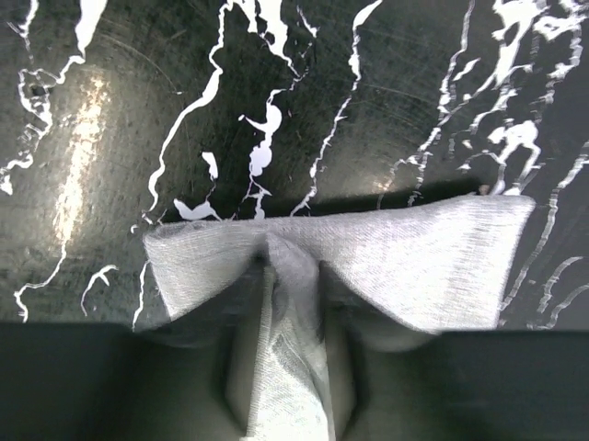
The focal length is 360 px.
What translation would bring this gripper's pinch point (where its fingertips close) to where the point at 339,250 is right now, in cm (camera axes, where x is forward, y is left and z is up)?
(1.1, -2.1, 0.7)

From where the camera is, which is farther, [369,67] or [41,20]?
[369,67]

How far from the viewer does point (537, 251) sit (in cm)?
19.7

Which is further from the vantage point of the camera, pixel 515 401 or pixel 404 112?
pixel 404 112

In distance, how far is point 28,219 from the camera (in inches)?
5.31

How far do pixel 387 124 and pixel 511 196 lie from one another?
0.071 metres

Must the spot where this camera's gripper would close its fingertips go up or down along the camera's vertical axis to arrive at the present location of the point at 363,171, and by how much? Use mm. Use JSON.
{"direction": "up", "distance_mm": 42}

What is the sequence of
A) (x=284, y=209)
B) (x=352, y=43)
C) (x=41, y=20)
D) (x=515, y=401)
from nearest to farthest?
1. (x=515, y=401)
2. (x=41, y=20)
3. (x=352, y=43)
4. (x=284, y=209)

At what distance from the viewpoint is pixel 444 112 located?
154 millimetres

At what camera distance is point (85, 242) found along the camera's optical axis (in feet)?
0.468

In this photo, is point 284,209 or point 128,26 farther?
point 284,209

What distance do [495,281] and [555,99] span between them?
0.091 metres

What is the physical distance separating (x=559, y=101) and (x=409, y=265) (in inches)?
4.04

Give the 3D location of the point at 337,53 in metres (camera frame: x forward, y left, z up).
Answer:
(0.136, -0.016, 0.065)

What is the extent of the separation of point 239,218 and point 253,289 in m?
0.050

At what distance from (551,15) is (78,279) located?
225 millimetres

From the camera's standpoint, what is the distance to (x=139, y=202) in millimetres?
141

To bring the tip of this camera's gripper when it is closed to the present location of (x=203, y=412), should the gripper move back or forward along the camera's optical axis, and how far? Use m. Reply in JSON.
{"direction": "back", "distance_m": 0.089}

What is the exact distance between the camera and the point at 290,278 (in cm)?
15.0

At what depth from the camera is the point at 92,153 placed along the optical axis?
131mm

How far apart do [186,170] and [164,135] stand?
15mm

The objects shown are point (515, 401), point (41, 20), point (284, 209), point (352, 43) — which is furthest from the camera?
point (284, 209)

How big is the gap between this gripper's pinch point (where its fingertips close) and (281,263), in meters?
0.005

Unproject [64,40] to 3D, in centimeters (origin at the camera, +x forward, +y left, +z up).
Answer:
(11.6, 7.6, 6.0)

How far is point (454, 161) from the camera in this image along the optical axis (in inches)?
6.47

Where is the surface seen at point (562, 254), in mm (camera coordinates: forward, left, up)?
(203, -152, -17)

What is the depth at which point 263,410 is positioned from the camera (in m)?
0.179
